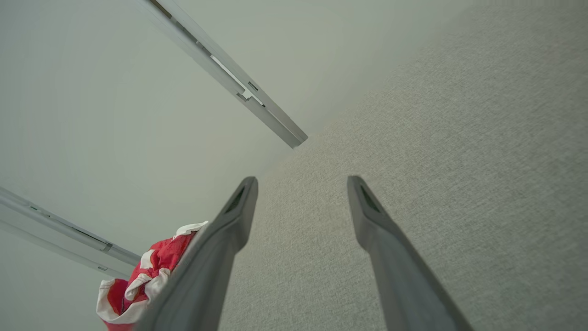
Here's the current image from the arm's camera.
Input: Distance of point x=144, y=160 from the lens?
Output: 0.82 m
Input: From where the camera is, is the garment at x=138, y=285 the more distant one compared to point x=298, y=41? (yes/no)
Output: no
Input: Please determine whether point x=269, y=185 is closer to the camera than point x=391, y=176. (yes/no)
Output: no
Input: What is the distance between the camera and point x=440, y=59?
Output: 0.30 m
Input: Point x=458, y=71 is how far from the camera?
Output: 0.26 m
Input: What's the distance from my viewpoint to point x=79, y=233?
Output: 1.01 m
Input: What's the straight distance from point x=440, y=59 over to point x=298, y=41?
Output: 0.42 m
